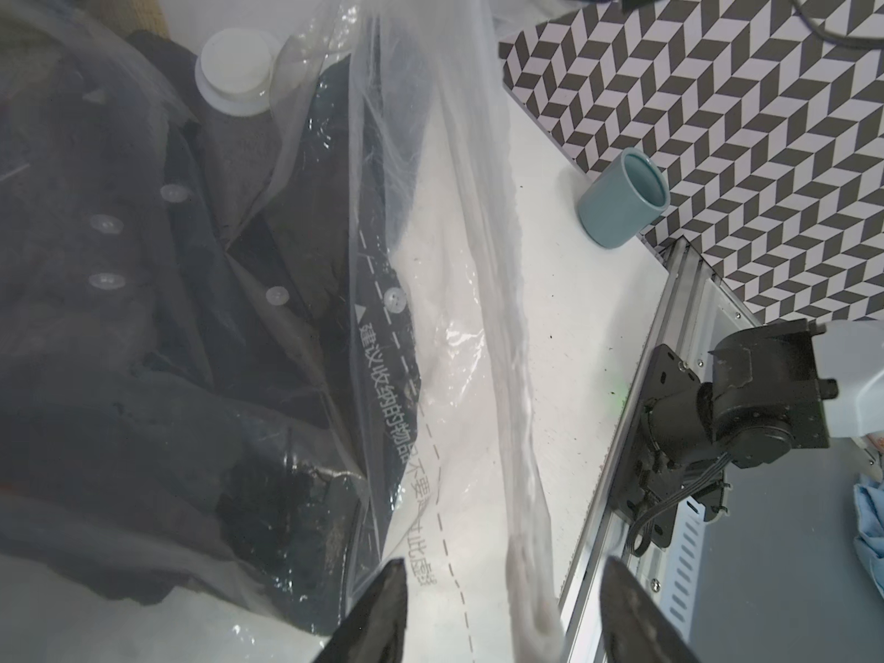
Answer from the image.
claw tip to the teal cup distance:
389 mm
